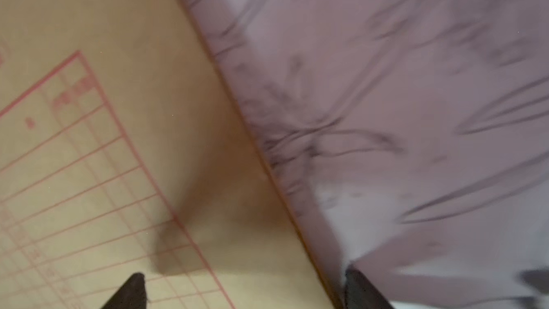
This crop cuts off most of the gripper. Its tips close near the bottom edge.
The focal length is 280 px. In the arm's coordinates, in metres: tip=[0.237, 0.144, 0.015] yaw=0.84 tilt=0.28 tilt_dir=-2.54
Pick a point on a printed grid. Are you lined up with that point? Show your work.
Printed grid: pixel (28, 189)
Going straight down, the gripper lands at: (247, 283)
Error right in the picture ≈ -0.088 m
Error up in the picture ≈ 0.022 m
Picture right, in the arm's axes = (cos(yaw), sin(yaw)) = (cos(0.84), sin(0.84)) = (0.667, 0.745)
Picture up, in the arm's axes = (-sin(yaw), cos(yaw)) = (-0.745, 0.667)
Move = error right · picture right + error up · picture up = -0.088 · (0.667, 0.745) + 0.022 · (-0.745, 0.667) = (-0.075, -0.051) m
New position = tip + move = (0.237, 0.144) + (-0.075, -0.051) = (0.162, 0.093) m
Length of the move = √((-0.075)² + (-0.051)²) = 0.091 m
Lined up (within 0.02 m)? 0.091 ≥ 0.02, so no
